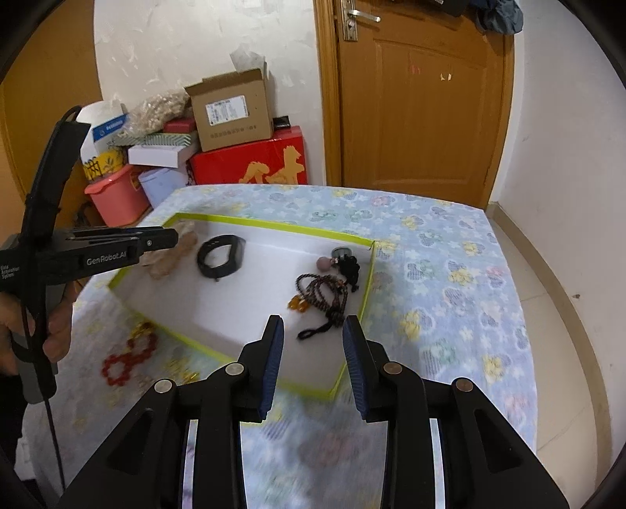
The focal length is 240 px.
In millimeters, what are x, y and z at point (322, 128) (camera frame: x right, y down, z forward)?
(40, -522, 833)

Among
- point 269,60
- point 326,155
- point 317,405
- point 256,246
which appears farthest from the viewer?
point 326,155

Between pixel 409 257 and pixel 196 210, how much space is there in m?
0.336

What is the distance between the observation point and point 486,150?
849mm

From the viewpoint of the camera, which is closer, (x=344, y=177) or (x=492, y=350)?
(x=492, y=350)

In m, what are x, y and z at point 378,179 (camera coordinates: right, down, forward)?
(0.286, -0.357, 0.970)

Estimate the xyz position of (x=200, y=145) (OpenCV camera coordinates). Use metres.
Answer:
(-0.396, -0.418, 0.718)

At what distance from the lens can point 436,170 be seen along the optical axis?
0.941 m

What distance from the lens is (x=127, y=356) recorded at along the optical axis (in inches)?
7.05

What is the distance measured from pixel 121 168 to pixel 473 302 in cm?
101.0

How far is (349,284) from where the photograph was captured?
226 millimetres

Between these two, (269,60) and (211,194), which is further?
(269,60)

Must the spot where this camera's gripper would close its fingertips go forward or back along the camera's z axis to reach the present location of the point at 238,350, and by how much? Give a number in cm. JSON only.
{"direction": "forward", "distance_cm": 6.0}

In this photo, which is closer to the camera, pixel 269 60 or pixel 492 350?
pixel 492 350

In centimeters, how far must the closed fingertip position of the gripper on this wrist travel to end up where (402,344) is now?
9.8

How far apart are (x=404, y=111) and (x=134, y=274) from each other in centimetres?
97.6

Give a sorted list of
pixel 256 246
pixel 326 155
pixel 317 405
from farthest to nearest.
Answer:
1. pixel 326 155
2. pixel 256 246
3. pixel 317 405

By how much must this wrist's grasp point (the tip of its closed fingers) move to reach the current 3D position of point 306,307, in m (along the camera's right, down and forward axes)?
(-0.006, 0.003, 0.084)

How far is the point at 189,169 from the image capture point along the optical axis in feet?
2.370

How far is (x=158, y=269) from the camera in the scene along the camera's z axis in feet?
0.794

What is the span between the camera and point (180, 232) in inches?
10.62

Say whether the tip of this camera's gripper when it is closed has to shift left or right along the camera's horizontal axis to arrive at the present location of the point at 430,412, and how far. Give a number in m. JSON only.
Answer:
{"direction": "right", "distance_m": 0.039}

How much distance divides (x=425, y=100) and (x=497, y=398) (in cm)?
99.1

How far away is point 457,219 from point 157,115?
82.4 centimetres

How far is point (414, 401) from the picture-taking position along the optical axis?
59mm

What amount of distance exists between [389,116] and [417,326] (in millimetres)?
866

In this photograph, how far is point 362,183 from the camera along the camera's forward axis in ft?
3.215
